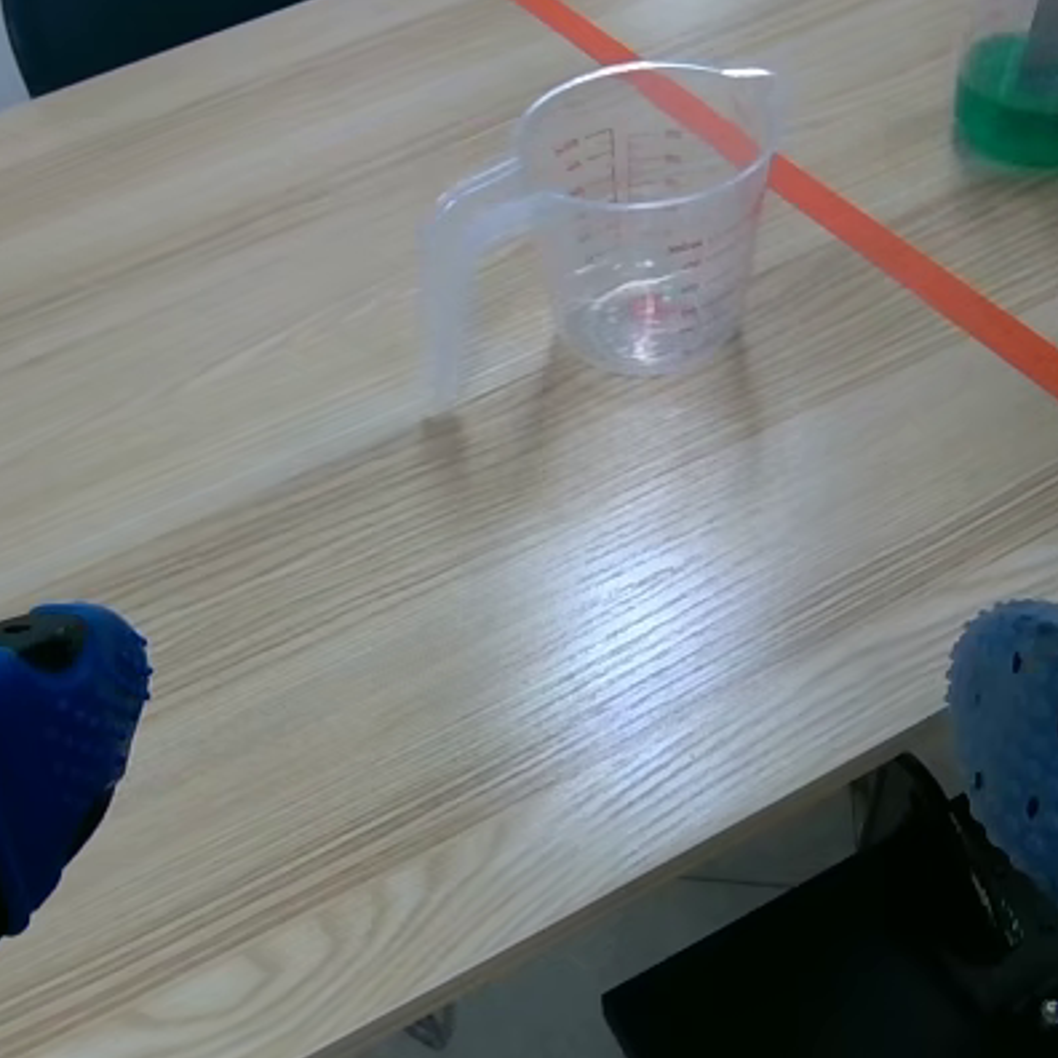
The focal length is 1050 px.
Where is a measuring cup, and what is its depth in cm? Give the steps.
Location: (637, 215)
Edges: (426, 247), (756, 214)
Size in the image = √((756 − 426)² + (247 − 214)²) = 332 px
Actual size ≈ 11.3 cm
Distance from the camera = focal length × actual size / size in the image = 1050 × 11.3 / 332 = 35.7 cm
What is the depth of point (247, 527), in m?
0.390
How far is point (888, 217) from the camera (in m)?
0.448
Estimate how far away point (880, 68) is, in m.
0.520
